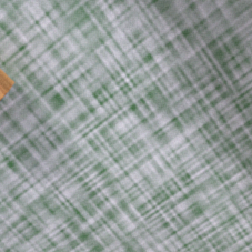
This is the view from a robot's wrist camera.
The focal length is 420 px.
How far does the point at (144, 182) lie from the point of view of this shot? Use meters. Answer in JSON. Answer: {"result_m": 0.392}
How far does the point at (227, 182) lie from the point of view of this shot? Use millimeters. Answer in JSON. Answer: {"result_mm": 402}
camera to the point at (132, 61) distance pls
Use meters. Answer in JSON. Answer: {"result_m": 0.359}
